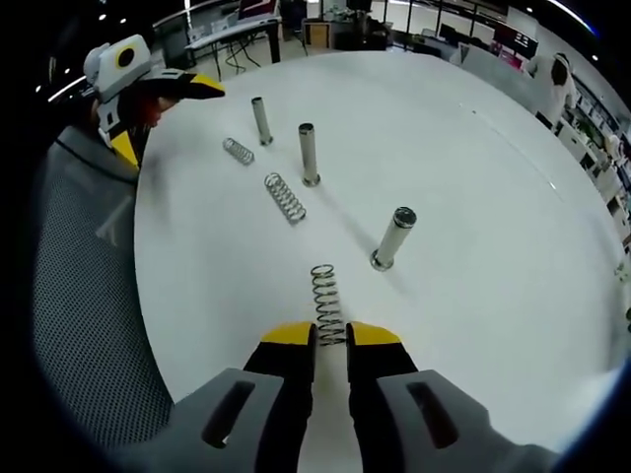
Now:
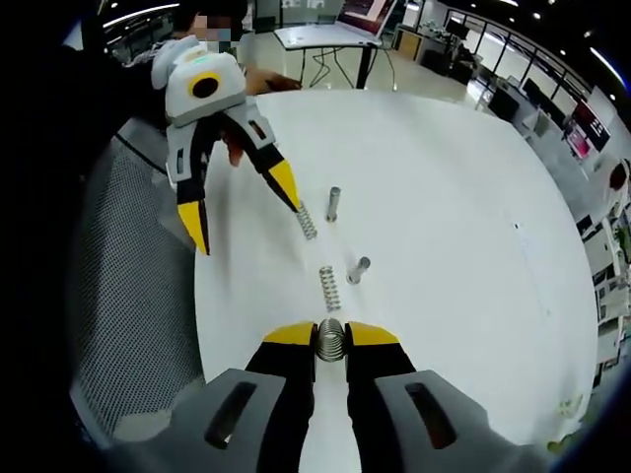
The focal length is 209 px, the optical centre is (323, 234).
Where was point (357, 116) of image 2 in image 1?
[273, 78]
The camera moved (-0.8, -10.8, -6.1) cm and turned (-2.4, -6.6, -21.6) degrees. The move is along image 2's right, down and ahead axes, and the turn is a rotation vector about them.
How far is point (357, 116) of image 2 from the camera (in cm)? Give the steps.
Same point in image 1: (273, 78)
Lens distortion: too large to triangulate
Depth: about 41.2 cm
